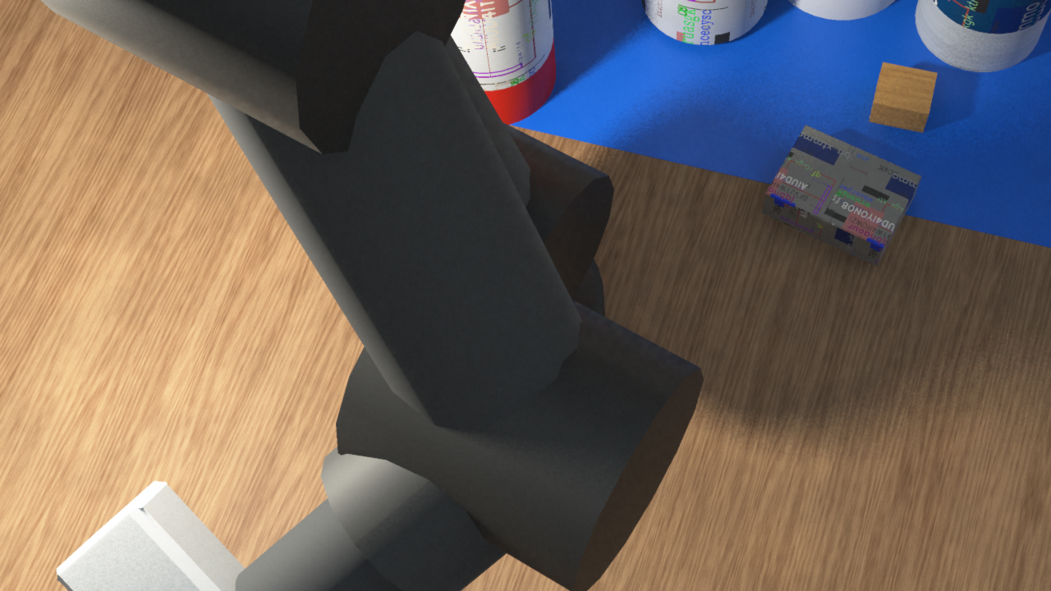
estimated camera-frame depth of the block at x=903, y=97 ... 35 in
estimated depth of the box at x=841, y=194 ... 34 in
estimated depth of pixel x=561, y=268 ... 29 in
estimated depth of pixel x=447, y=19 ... 19 in
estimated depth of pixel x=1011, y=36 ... 35 in
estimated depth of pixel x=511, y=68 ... 34 in
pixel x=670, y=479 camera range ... 32 in
